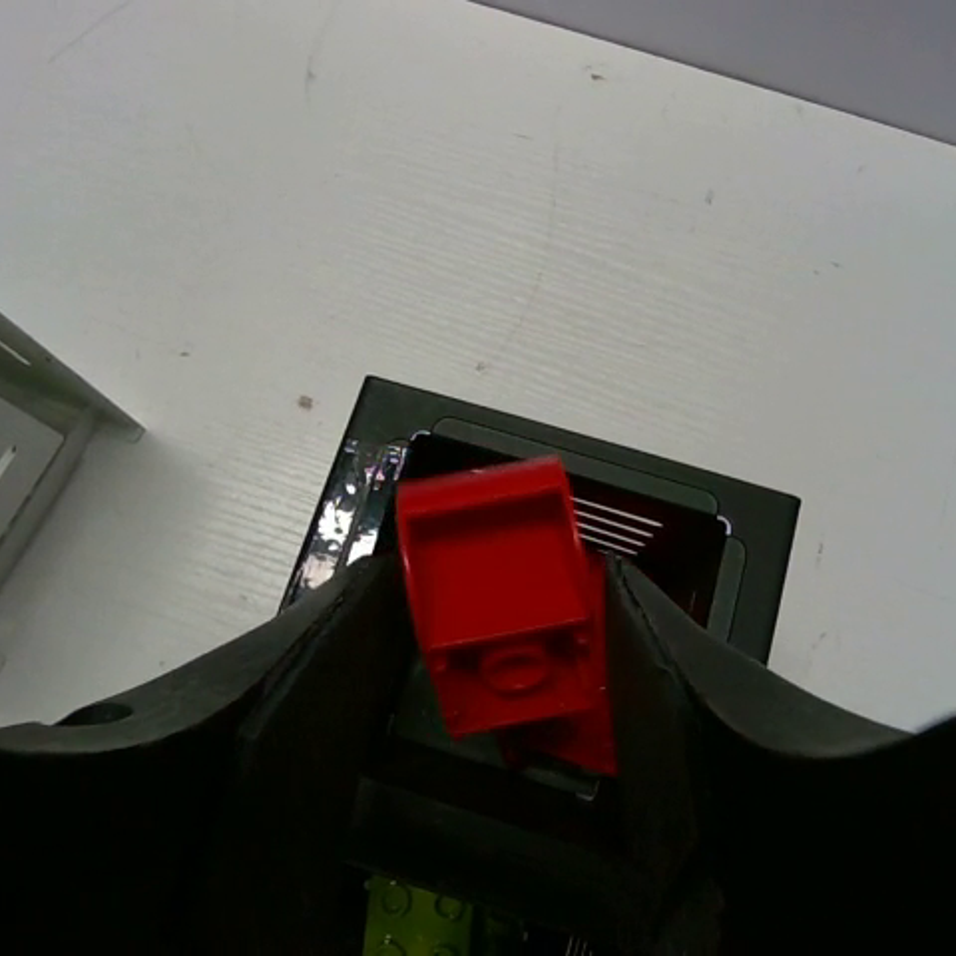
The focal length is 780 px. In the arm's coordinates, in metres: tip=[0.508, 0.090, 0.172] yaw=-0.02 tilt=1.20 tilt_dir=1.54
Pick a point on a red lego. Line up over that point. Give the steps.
Red lego: at (492, 552)
Where the gripper would land: (493, 576)
Error right in the image ≈ 0.000 m
Error up in the image ≈ 0.004 m
Image right, in the arm's axes = (cos(yaw), sin(yaw)) = (cos(-0.02), sin(-0.02)) = (1.000, -0.020)
Image up, in the arm's axes = (-sin(yaw), cos(yaw)) = (0.020, 1.000)
Move = error right × image right + error up × image up = 0.000 × (1.000, -0.020) + 0.004 × (0.020, 1.000) = (0.000, 0.004) m
New position = tip + move = (0.508, 0.090) + (0.000, 0.004) = (0.508, 0.094) m
Distance to move = √(0.000² + 0.004²) = 0.004 m
Lined up before moving (within 0.02 m)? 0.004 < 0.02, so yes
